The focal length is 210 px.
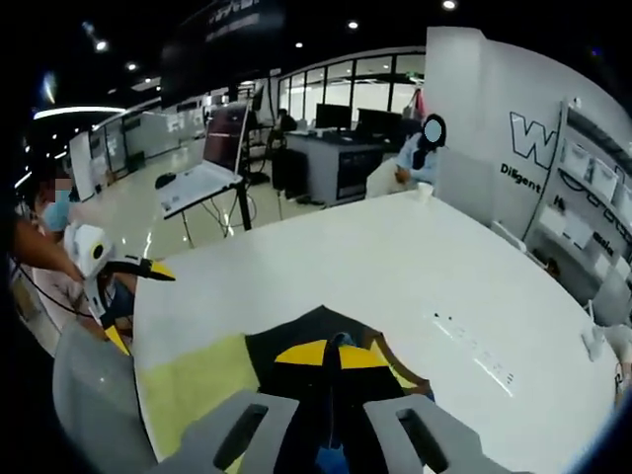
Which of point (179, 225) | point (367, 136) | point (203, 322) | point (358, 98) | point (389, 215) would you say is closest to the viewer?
point (203, 322)

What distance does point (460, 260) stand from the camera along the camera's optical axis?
20.40 inches

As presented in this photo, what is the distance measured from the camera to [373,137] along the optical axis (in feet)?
7.456

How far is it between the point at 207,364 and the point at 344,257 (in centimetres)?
37.8

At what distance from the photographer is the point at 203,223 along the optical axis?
2.050 metres

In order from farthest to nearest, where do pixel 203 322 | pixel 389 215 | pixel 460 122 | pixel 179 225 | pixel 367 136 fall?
pixel 367 136
pixel 179 225
pixel 460 122
pixel 389 215
pixel 203 322

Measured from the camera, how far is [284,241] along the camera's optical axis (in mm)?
541

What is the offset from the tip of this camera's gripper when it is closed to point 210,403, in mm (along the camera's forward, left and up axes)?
(78, 182, -175)

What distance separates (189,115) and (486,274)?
685.9cm

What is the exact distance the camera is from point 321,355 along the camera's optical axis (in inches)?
3.41

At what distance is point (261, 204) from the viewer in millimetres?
2378

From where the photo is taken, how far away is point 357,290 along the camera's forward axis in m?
0.420

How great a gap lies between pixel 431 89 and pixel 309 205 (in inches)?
82.19

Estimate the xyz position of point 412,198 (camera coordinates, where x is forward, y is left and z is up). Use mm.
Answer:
(842, -370, 207)

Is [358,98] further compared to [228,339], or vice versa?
[358,98]

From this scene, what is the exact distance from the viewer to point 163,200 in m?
0.471

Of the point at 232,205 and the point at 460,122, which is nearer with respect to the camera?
the point at 460,122

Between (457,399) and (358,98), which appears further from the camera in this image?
(358,98)

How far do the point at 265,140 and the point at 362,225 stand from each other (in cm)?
442.6

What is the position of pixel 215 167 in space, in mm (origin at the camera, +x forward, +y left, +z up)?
(615, 387, 276)

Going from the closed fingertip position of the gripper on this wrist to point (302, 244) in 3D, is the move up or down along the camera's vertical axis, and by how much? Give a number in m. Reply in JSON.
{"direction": "up", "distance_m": 0.061}

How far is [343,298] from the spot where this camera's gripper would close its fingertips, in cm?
27.9

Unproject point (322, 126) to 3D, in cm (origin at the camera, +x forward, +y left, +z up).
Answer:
(242.6, 6.3, 157.2)

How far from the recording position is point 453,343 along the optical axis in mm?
313

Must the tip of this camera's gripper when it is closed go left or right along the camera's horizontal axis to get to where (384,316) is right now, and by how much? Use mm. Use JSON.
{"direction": "right", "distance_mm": 97}

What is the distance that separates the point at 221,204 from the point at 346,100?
3359 mm

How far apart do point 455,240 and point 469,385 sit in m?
0.483
